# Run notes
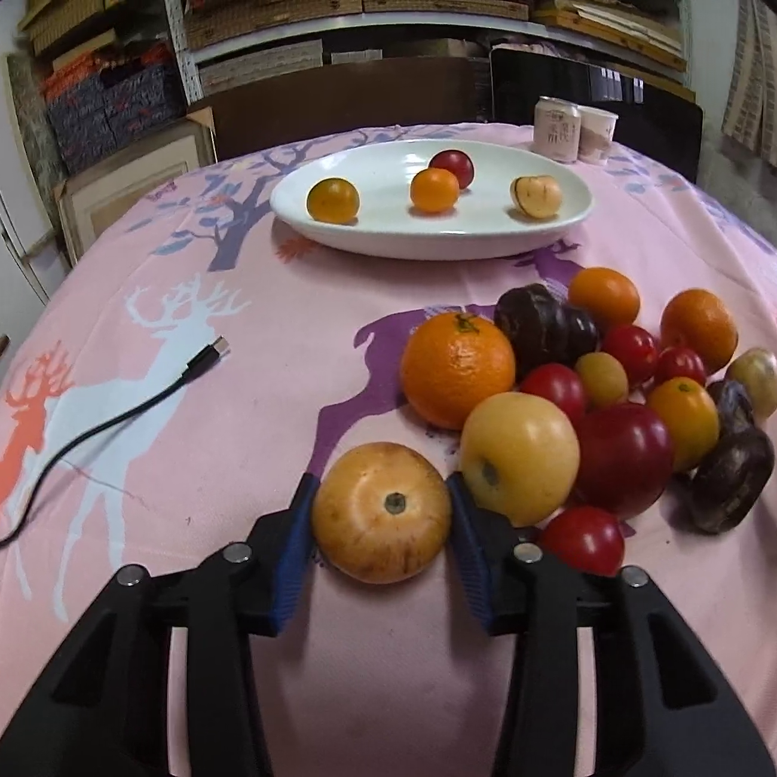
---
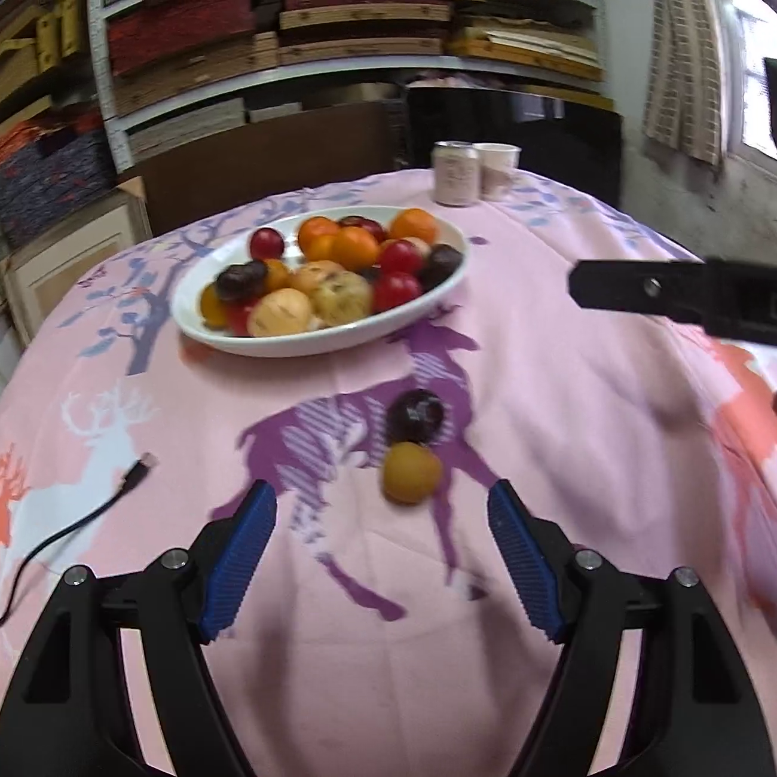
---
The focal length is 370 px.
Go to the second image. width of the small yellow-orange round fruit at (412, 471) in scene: 1.1 in
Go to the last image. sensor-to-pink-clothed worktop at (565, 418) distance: 7.6 in
